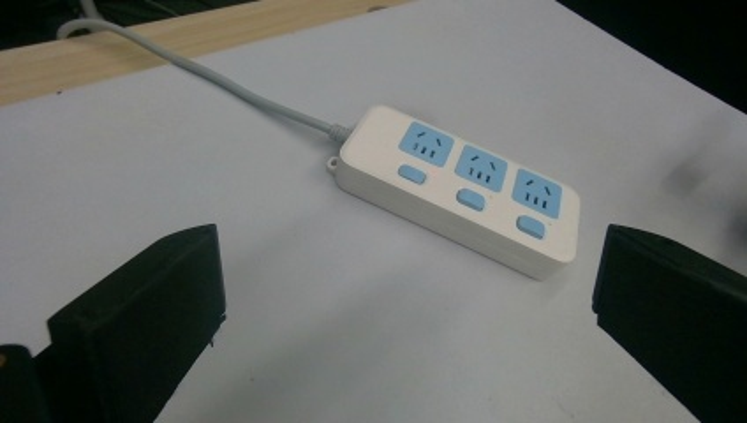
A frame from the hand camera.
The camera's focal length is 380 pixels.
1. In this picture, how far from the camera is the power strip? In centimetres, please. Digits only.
25.2
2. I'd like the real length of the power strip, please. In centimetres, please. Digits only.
16.3
